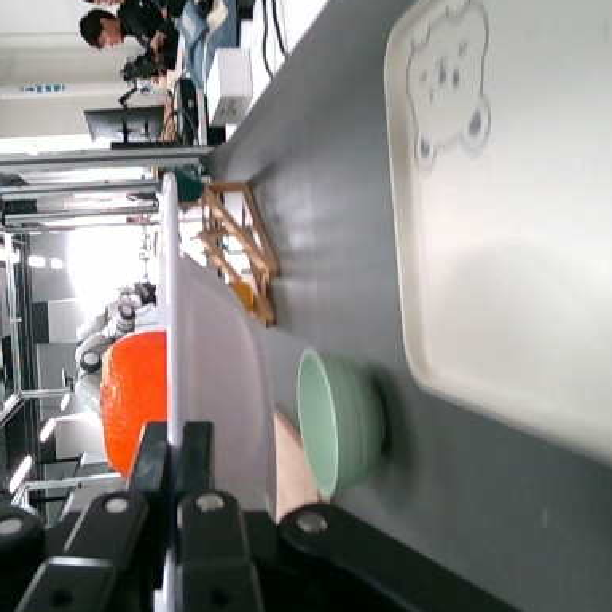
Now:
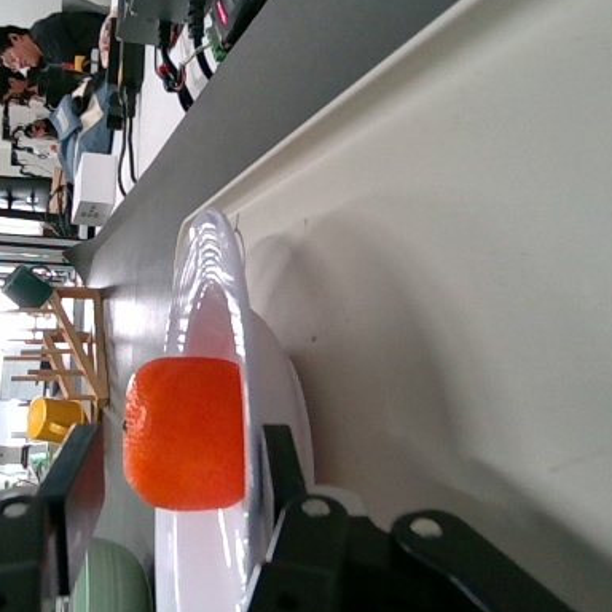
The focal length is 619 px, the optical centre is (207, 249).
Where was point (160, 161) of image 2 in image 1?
[329, 10]
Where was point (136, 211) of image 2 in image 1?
[297, 76]
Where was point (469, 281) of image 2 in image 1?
out of view
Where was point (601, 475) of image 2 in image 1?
out of view
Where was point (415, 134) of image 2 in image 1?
out of view
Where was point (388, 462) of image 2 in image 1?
out of view
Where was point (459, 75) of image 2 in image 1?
out of view
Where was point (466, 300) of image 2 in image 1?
out of view
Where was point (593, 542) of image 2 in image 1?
out of view
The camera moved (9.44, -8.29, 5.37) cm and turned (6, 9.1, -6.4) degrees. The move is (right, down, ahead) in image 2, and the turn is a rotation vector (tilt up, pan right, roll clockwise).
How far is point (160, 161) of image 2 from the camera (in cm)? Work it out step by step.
Match in image 1: (329, 10)
Lens distortion: small
Without the rotation = (329, 10) rotated by (-6, -9.1, 6.4) degrees = (248, 95)
Shift in x = 248 - 160 = 88 px
Pixels from centre = 248 - 207 = 41 px
Depth = (focal length × move right - pixels from centre × move ahead) / shift = (619 × 9.44 - 41 × 5.37) / 88 = (5843.36 - 220.17) / 88 = 5623.19 / 88 = 63.9 cm
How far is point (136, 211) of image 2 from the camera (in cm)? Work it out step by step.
Match in image 1: (297, 76)
Lens distortion: small
Without the rotation = (297, 76) rotated by (-6, -9.1, 6.4) degrees = (212, 151)
Shift in x = 212 - 136 = 76 px
Pixels from centre = 212 - 207 = 5 px
Depth = (focal length × move right - pixels from centre × move ahead) / shift = (619 × 9.44 - 5 × 5.37) / 76 = (5843.36 - 26.85) / 76 = 5816.51 / 76 = 76.5 cm
